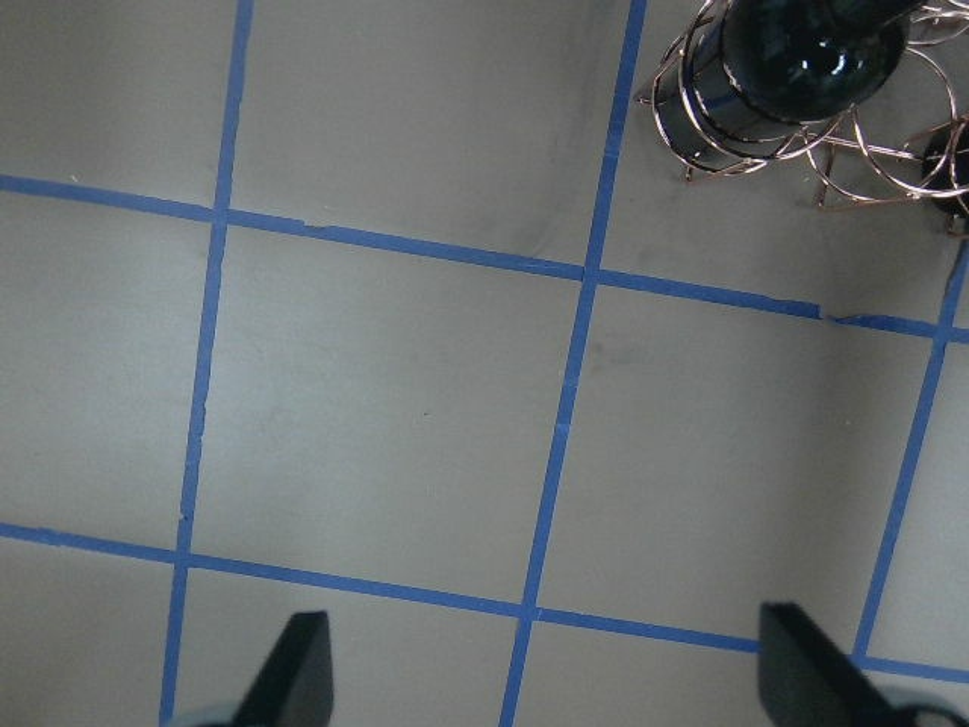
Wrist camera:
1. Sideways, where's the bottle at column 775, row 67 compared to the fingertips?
right by 10.5cm
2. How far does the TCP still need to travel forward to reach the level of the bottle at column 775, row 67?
around 14.0cm
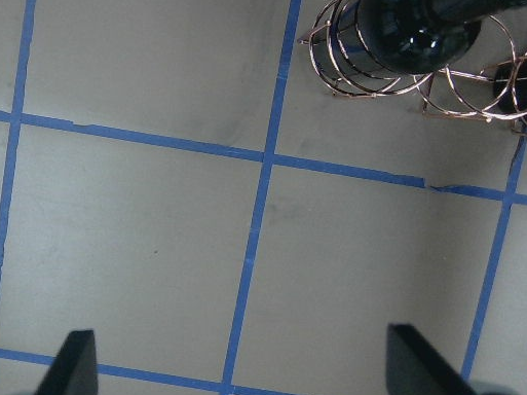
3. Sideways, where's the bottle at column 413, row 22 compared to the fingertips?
right by 10.9cm
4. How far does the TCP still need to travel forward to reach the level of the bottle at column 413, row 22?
around 12.4cm
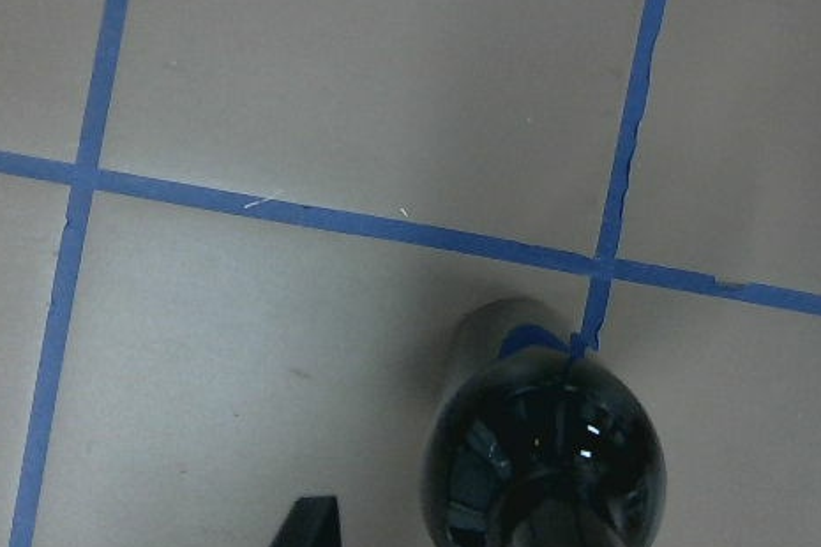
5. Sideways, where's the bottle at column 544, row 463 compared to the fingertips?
left by 0.6cm
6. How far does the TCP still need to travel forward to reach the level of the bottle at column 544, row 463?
around 5.3cm
